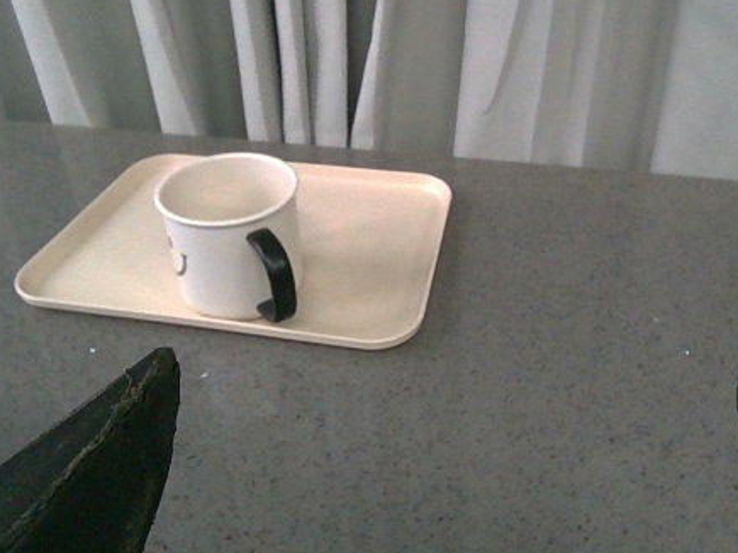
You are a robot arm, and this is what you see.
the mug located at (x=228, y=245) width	0.084 m
